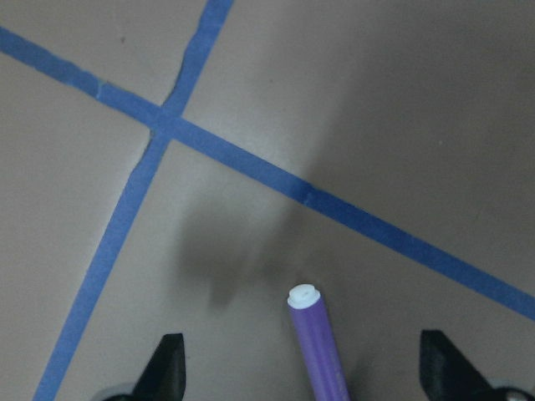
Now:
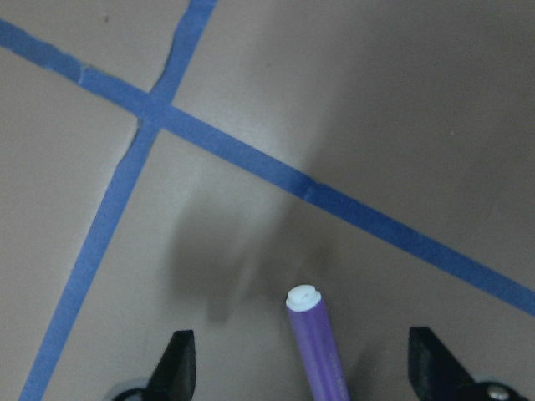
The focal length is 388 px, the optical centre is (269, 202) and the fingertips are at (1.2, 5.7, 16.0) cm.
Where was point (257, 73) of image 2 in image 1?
[260, 89]
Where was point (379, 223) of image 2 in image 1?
[374, 226]
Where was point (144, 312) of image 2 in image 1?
[154, 309]
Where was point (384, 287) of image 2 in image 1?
[379, 287]
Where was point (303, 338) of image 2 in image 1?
[304, 335]
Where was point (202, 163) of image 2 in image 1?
[209, 170]
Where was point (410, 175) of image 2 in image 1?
[403, 181]
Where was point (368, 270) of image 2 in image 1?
[364, 270]
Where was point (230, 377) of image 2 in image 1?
[233, 371]
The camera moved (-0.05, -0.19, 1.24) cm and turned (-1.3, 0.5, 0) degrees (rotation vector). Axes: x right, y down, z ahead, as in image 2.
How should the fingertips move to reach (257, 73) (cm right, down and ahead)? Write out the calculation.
Match in image 1: (260, 89)
Lens distortion: small
With the camera's turn undone = (260, 89) rotated by (1.3, -0.5, 0) degrees = (257, 79)
Disparity in y = 79 - 73 = 6 px, too small to triangulate
Depth by eye ~ 15.2 cm
Right of the camera = (x - centre x) * depth / focal length = (257 - 269) * 15.2 / 388 = -0.5 cm
Down from the camera = (y - centre y) * depth / focal length = (73 - 202) * 15.2 / 388 = -5.1 cm
Offset = (right, down, depth) - fingertips = (-0.5, -5.1, 15.2) - (1.2, 5.7, 16.0) = (-1.7, -10.8, -0.8) cm
Between the fingers? no
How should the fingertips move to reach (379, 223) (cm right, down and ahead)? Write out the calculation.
Match in image 1: (374, 226)
Lens distortion: small, but there's too little parallax to triangulate reliably
Depth by eye ~ 16.3 cm
Right of the camera = (x - centre x) * depth / focal length = (379 - 269) * 16.3 / 388 = 4.6 cm
Down from the camera = (y - centre y) * depth / focal length = (223 - 202) * 16.3 / 388 = 0.9 cm
Offset = (right, down, depth) - fingertips = (4.6, 0.9, 16.3) - (1.2, 5.7, 16.0) = (3.4, -4.8, 0.3) cm
Between the fingers? no
